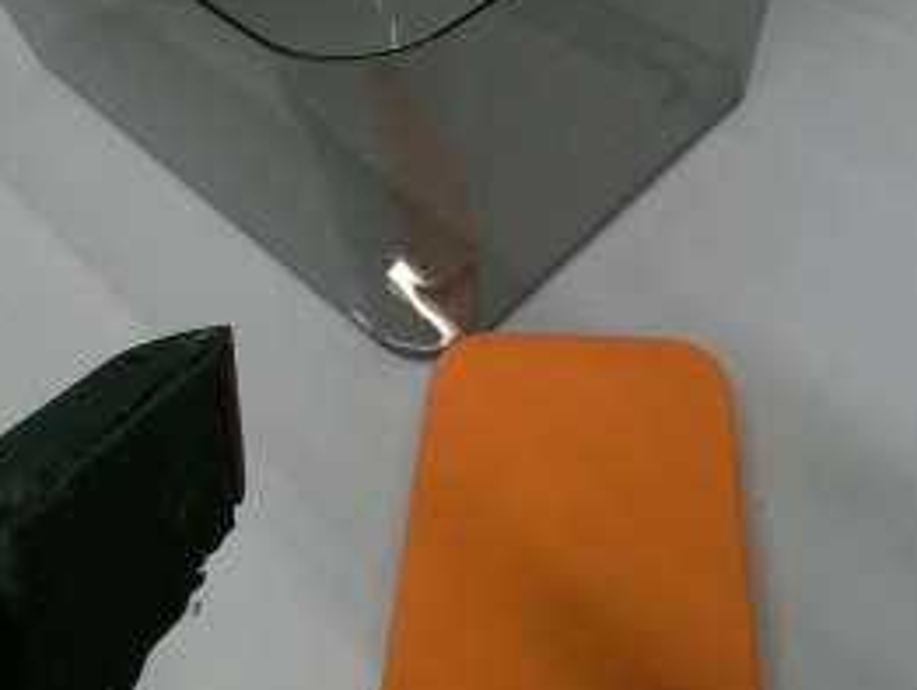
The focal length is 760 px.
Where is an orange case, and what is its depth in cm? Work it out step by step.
Position in the image: (575, 600)
Opposite edges: (411, 523), (740, 523)
Apparent size = 740 − 411 = 329 px
Physical size ≈ 7.3 cm
Distance = focal length × physical size ÷ apparent size = 760 × 7.3 ÷ 329 = 16.9 cm
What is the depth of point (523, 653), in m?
0.153
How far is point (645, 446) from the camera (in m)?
0.179
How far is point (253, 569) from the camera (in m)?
0.175
